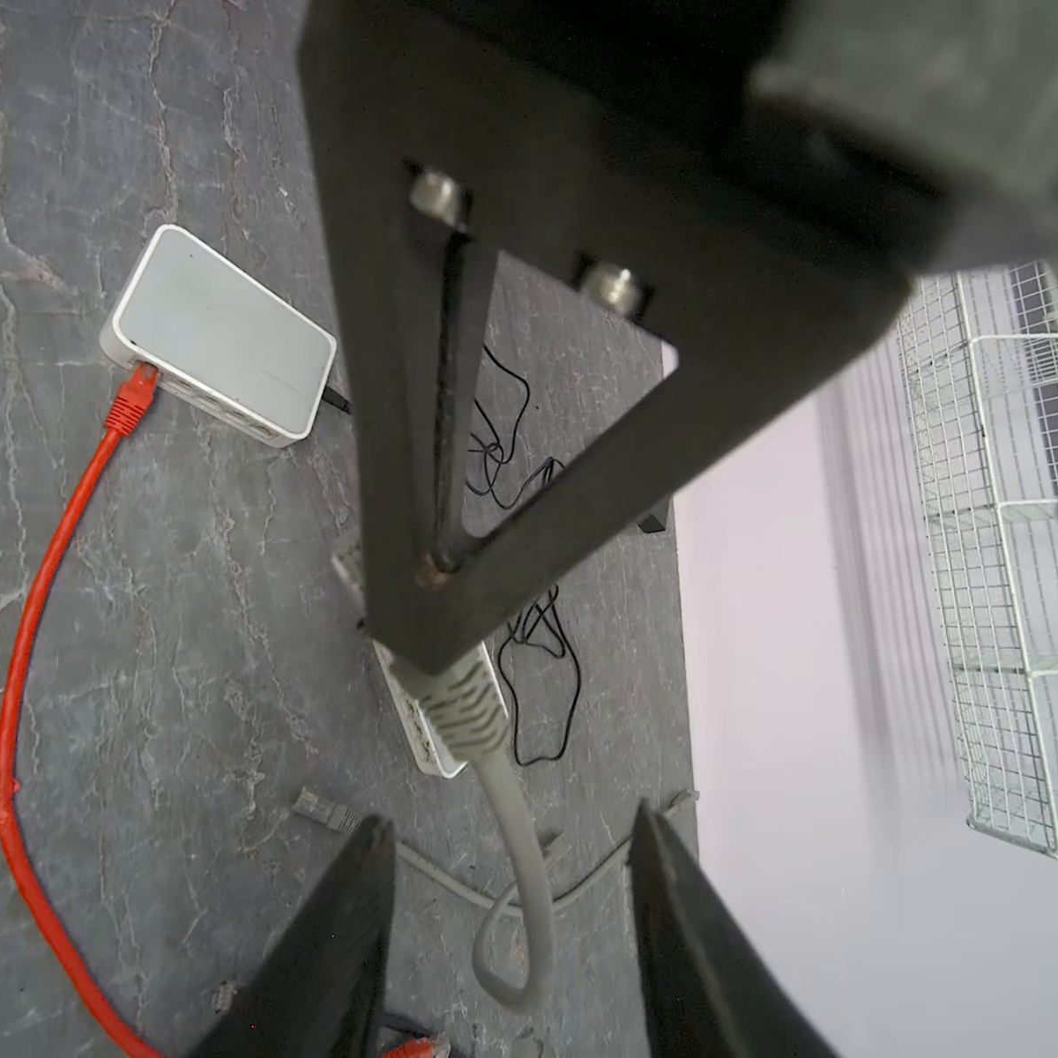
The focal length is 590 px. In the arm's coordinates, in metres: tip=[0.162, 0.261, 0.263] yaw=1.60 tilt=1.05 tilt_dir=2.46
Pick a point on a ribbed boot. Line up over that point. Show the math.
Ribbed boot: at (468, 711)
Going straight down, the gripper lands at: (66, 739)
Gap right in the image: about 0.000 m
Gap up in the image: about 0.019 m
Image right, in the arm's axes = (cos(yaw), sin(yaw)) = (cos(1.60), sin(1.60)) = (-0.029, 1.000)
Image up, in the arm's axes = (-sin(yaw), cos(yaw)) = (-1.000, -0.029)
Move = gap right * image right + gap up * image up = 0.000 * (-0.029, 1.000) + 0.019 * (-1.000, -0.029) = (-0.019, -0.001) m
Goal = tip + move = (0.162, 0.261) + (-0.019, -0.001) = (0.143, 0.260) m
Length of the move = sqrt((-0.019)^2 + (-0.001)^2) = 0.019 m
Lined up already (within 0.02 m)? 0.019 < 0.02, so yes
